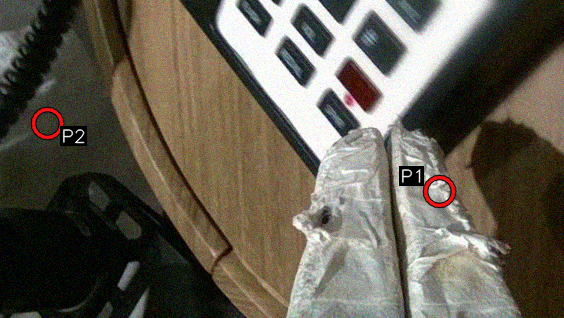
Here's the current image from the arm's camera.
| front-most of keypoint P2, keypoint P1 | keypoint P1 |
